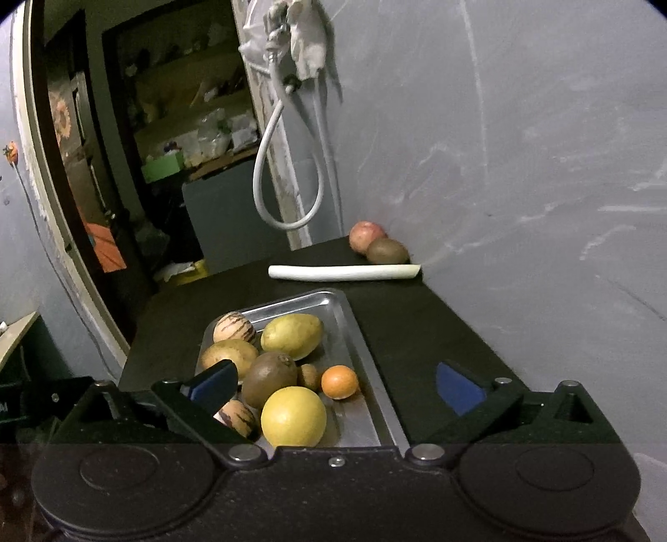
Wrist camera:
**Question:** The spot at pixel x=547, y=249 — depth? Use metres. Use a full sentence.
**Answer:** The camera sees the spot at pixel x=547, y=249 at a depth of 0.20 metres.

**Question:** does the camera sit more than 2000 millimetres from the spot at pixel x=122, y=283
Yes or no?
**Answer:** No.

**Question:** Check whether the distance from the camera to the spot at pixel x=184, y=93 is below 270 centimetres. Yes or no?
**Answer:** Yes.

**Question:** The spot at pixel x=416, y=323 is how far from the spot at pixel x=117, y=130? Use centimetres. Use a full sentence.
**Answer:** The 3D distance between the spot at pixel x=117, y=130 and the spot at pixel x=416, y=323 comes to 209 centimetres.

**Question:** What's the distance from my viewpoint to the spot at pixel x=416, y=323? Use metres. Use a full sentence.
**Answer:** The spot at pixel x=416, y=323 is at a depth of 0.37 metres.

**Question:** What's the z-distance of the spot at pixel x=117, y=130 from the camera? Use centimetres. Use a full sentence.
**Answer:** The camera is separated from the spot at pixel x=117, y=130 by 140 centimetres.

